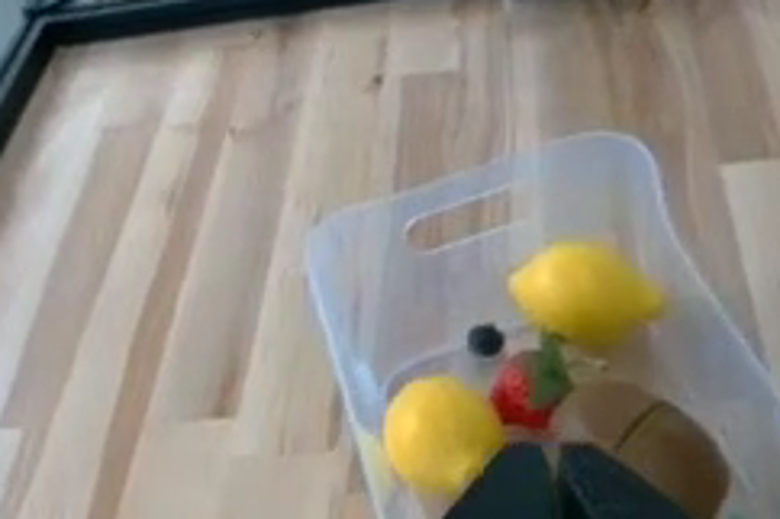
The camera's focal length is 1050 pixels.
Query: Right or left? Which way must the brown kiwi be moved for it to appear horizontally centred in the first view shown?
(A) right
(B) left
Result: (B)
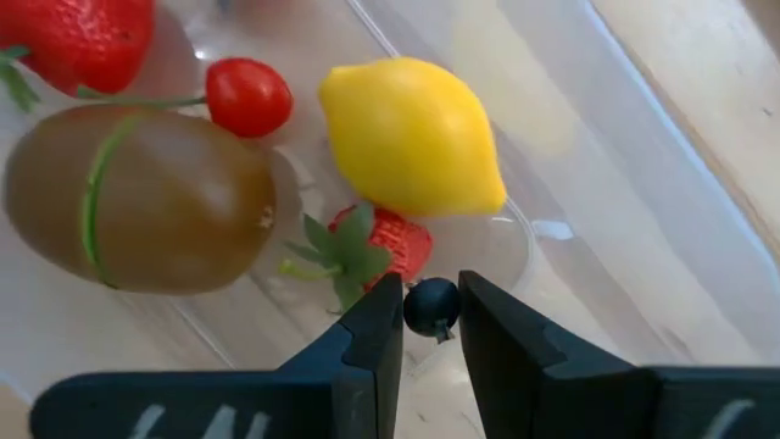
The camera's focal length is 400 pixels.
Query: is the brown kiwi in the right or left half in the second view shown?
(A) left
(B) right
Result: (A)
